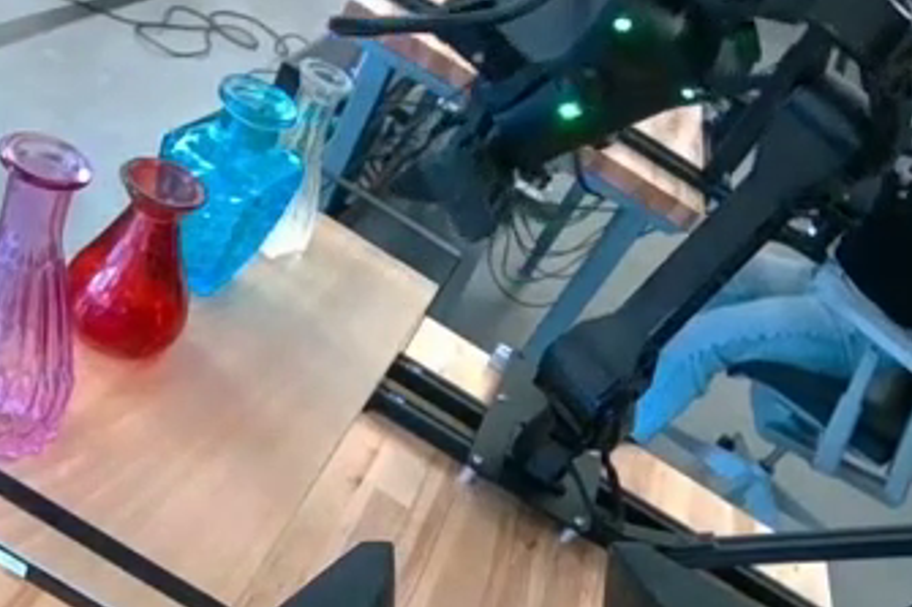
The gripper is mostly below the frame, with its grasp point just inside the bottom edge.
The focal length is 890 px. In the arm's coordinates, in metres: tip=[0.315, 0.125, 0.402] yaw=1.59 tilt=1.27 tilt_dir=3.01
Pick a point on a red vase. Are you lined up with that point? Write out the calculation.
Red vase: at (129, 270)
Where the gripper would land if it went straight down: below the picture
Error right in the picture ≈ -0.095 m
Error up in the picture ≈ 0.342 m
Picture right, in the arm's axes = (cos(yaw), sin(yaw)) = (cos(1.59), sin(1.59)) = (-0.019, 1.000)
Picture up, in the arm's axes = (-sin(yaw), cos(yaw)) = (-1.000, -0.019)
Move = error right × picture right + error up × picture up = -0.095 × (-0.019, 1.000) + 0.342 × (-1.000, -0.019) = (-0.340, -0.101) m
New position = tip + move = (0.315, 0.125) + (-0.340, -0.101) = (-0.025, 0.024) m
Length of the move = √((-0.340)² + (-0.101)²) = 0.355 m
Lined up (within 0.02 m)? 0.355 ≥ 0.02, so no
